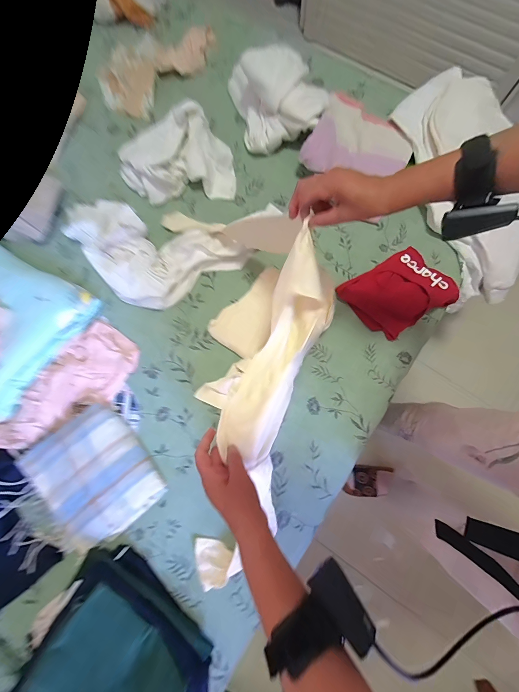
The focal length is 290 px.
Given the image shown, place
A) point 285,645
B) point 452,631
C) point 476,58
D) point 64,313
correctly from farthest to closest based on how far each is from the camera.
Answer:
1. point 476,58
2. point 452,631
3. point 64,313
4. point 285,645

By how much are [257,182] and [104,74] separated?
60.9 cm

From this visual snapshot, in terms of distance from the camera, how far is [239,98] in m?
0.873

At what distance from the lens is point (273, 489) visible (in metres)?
0.684

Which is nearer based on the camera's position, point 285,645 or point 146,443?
point 285,645

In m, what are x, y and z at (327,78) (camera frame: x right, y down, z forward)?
(0.208, -0.816, 0.895)

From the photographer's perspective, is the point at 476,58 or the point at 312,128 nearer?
the point at 312,128

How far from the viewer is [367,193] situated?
14.54 inches

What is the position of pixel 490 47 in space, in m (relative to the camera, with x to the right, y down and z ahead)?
(0.890, -1.149, 1.132)

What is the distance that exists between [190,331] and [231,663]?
0.751 meters

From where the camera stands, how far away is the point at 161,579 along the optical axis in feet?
2.171

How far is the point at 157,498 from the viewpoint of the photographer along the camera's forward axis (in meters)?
0.685

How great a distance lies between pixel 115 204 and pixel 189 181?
0.215 metres

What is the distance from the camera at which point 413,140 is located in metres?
0.777

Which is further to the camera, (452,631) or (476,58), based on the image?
(476,58)

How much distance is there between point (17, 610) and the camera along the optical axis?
64.5 centimetres

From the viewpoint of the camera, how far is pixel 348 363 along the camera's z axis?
735 mm

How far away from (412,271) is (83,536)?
0.983m

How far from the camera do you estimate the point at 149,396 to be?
29.24 inches

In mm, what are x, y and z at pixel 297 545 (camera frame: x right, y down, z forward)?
(85, 445, 655)

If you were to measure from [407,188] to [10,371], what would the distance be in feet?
2.901

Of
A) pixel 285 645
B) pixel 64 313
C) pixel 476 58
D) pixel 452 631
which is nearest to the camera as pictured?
pixel 285 645

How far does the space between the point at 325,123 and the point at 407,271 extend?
0.449 m
